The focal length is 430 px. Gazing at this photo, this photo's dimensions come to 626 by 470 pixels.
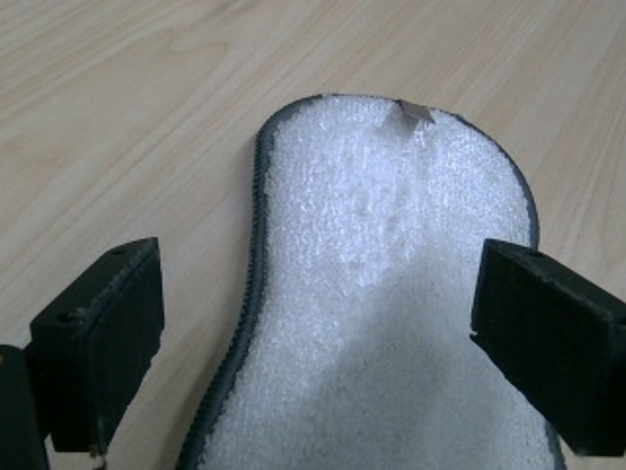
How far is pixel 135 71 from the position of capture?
15.9 cm

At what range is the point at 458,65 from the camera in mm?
193

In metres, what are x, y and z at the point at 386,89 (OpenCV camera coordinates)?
(0.030, -0.061, 0.179)

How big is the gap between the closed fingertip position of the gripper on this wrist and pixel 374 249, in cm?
2.1

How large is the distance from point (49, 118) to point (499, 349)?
0.511 feet

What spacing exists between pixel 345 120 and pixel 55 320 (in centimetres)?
11.2

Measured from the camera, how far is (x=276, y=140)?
14.2 centimetres

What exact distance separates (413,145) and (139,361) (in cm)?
10.7

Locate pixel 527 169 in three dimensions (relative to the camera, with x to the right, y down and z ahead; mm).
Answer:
(84, -26, 174)

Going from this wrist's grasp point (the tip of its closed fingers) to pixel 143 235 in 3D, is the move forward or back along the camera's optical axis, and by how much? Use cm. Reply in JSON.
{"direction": "forward", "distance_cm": 1.8}

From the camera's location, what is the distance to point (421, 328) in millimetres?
119

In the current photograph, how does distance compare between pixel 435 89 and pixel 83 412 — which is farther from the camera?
pixel 435 89

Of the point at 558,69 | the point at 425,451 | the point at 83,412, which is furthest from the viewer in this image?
the point at 558,69

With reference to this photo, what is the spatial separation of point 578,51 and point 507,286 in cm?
18.1

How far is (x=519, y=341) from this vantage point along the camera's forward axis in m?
0.086

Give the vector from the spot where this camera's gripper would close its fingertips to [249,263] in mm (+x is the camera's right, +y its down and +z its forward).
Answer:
(-20, 1, 10)

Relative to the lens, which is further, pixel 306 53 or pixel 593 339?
pixel 306 53

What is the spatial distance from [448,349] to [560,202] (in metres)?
0.090

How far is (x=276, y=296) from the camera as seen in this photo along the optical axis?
0.116 m

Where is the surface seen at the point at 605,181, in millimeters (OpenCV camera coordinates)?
(117, -22, 179)

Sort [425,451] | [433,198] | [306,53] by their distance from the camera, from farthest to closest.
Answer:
[306,53] → [433,198] → [425,451]

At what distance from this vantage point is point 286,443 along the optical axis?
10.0 centimetres

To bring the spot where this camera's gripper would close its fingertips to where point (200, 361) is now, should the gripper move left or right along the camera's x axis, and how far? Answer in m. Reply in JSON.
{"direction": "left", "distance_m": 0.033}

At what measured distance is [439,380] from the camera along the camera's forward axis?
114mm

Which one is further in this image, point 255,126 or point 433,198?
point 255,126

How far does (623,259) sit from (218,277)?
0.483ft

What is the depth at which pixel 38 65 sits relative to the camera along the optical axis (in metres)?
0.151
